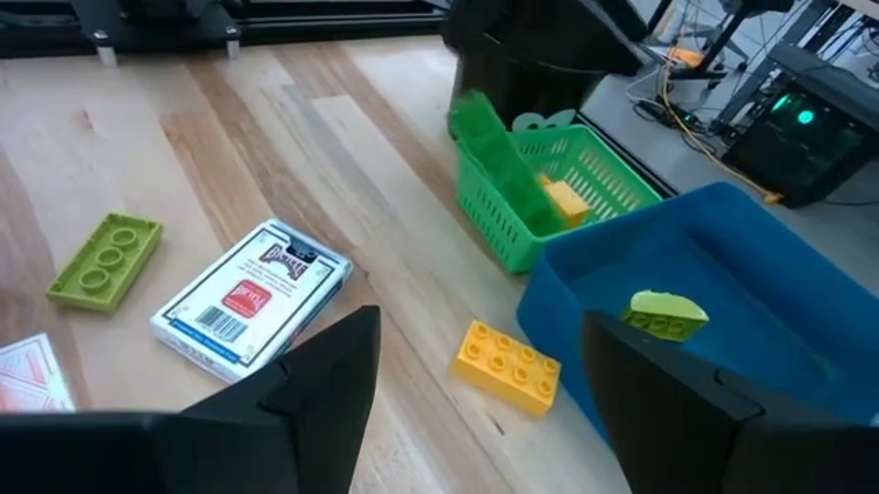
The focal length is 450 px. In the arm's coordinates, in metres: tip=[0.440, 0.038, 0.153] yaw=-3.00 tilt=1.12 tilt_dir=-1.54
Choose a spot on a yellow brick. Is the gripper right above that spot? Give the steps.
Yellow brick: pixel (563, 199)
Going straight down, the gripper lands: below the image
Gap right in the image ≈ 0.126 m
Gap up in the image ≈ 0.229 m
Image right, in the arm's axes = (cos(yaw), sin(yaw)) = (cos(-3.00), sin(-3.00)) = (-0.990, -0.141)
Image up, in the arm's axes = (-sin(yaw), cos(yaw)) = (0.141, -0.990)
Move = gap right * image right + gap up * image up = 0.126 * (-0.990, -0.141) + 0.229 * (0.141, -0.990) = (-0.092, -0.244) m
Goal = tip + move = (0.440, 0.038) + (-0.092, -0.244) = (0.348, -0.206) m
Length of the move = sqrt((-0.092)^2 + (-0.244)^2) = 0.261 m
Lined up (within 0.02 m)? 0.261 >= 0.02, so no
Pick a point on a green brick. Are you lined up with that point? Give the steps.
Green brick: pixel (488, 143)
Going straight down, the gripper lands: below the image
Gap right in the image ≈ 0.047 m
Gap up in the image ≈ 0.232 m
Image right, in the arm's axes = (cos(yaw), sin(yaw)) = (cos(-3.00), sin(-3.00)) = (-0.990, -0.141)
Image up, in the arm's axes = (-sin(yaw), cos(yaw)) = (0.141, -0.990)
Move = gap right * image right + gap up * image up = 0.047 * (-0.990, -0.141) + 0.232 * (0.141, -0.990) = (-0.014, -0.236) m
Goal = tip + move = (0.440, 0.038) + (-0.014, -0.236) = (0.426, -0.198) m
Length of the move = sqrt((-0.014)^2 + (-0.236)^2) = 0.236 m
Lined up (within 0.02 m)? 0.236 >= 0.02, so no
